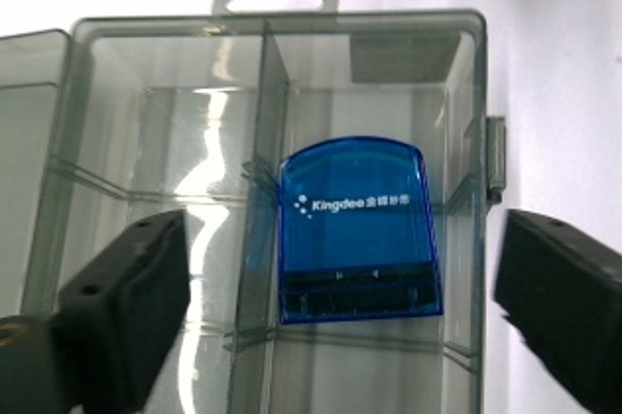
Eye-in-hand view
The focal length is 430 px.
The blue translucent plastic card reader has a width of 4.7 cm.
The blue translucent plastic card reader is at a depth of 13.4 cm.
